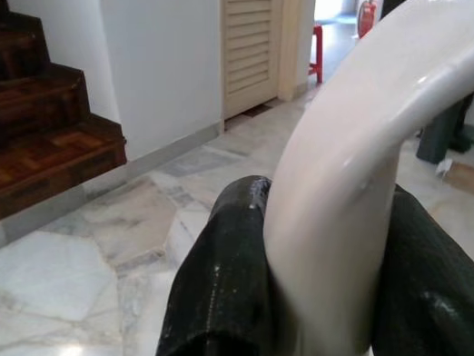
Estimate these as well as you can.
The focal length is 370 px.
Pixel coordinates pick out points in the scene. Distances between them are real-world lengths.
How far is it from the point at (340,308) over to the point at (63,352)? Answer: 98.2 cm or so.
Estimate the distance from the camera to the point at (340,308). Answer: Depth: 6.0 cm.
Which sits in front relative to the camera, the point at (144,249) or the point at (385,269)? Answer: the point at (385,269)
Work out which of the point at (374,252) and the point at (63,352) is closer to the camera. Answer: Looks like the point at (374,252).
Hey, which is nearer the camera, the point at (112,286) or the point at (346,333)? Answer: Closer: the point at (346,333)
